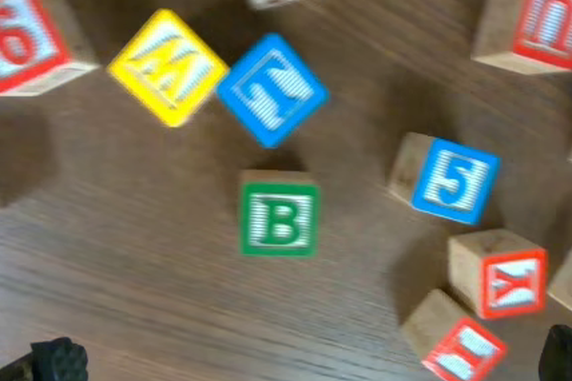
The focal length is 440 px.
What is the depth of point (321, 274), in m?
0.21
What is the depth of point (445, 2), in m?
0.19
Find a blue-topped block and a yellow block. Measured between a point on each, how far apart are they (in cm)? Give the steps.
Blue-topped block: pixel (274, 92), depth ≈ 16.0 cm
Yellow block: pixel (167, 66), depth ≈ 15.4 cm
Offset across the image ≈ 3.8 cm
Depth offset = 16.0 - 15.4 = 0.6 cm
Straight-line distance = √(offset across the image² + depth offset²) = √(3.8² + 0.6²) = 3.8 cm
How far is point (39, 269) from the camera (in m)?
0.20
